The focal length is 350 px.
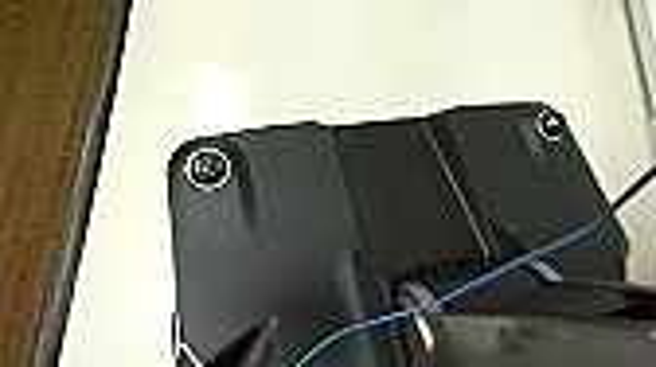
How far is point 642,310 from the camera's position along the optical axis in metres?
0.246

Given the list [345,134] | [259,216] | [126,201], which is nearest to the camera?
[259,216]

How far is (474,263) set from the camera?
0.438 meters

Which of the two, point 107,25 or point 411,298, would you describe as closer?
point 411,298

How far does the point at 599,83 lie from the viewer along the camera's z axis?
1038mm

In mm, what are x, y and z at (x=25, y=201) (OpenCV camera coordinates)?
(-554, 32, 647)

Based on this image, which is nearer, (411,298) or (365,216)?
(411,298)

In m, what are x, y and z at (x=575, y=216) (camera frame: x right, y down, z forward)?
(0.370, 0.049, 0.527)

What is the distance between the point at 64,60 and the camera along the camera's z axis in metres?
0.724

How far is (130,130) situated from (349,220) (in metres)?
0.527

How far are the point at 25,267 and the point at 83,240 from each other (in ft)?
0.317

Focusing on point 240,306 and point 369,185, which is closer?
point 240,306

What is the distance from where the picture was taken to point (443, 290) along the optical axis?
1.203ft

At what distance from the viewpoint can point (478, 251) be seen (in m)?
0.494

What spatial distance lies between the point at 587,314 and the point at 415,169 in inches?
11.52

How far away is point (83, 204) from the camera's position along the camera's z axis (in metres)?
0.666

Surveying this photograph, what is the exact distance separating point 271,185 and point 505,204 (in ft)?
1.098

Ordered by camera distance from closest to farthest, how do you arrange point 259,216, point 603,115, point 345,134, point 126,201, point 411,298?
point 411,298 → point 259,216 → point 345,134 → point 126,201 → point 603,115

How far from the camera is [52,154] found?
2.212 ft

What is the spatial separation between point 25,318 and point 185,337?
432mm

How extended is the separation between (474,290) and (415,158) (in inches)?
9.09

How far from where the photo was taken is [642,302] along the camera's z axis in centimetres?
24.8

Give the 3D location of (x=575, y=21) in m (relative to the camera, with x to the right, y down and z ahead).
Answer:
(0.757, -0.497, 1.079)
